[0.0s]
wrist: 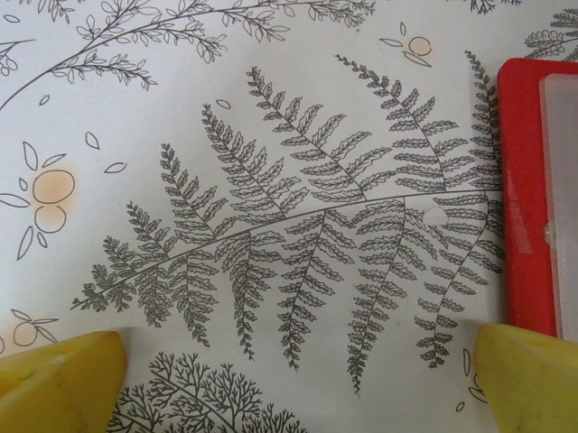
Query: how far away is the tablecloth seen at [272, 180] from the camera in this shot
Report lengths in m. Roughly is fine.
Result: 0.11m.
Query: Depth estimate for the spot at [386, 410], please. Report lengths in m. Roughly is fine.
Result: 0.09m.
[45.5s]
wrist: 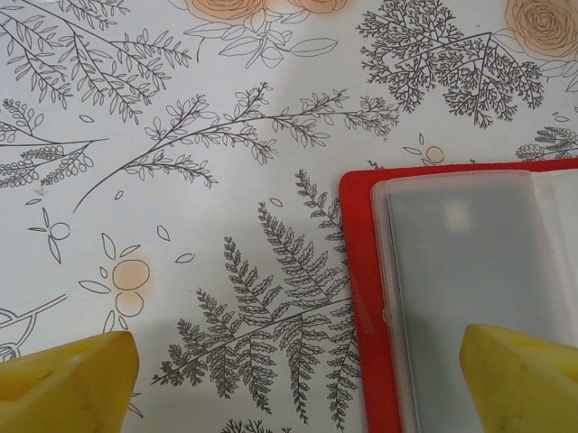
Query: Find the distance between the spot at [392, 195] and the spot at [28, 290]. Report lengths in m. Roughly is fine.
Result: 0.13m.
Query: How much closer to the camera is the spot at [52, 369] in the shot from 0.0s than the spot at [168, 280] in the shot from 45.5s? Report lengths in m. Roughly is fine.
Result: 0.05m.
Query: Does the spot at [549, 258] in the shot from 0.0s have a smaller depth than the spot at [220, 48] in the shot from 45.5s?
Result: Yes.
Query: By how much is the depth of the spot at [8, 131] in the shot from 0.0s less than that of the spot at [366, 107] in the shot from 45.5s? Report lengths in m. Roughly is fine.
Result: 0.03m.
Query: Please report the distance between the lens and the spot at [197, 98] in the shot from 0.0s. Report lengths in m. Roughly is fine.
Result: 0.11m.
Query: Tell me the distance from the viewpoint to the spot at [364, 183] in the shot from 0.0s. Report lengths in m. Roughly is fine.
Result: 0.11m.
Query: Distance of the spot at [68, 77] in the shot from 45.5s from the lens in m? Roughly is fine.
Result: 0.14m.
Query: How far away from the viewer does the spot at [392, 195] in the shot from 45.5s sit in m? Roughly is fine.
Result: 0.13m.
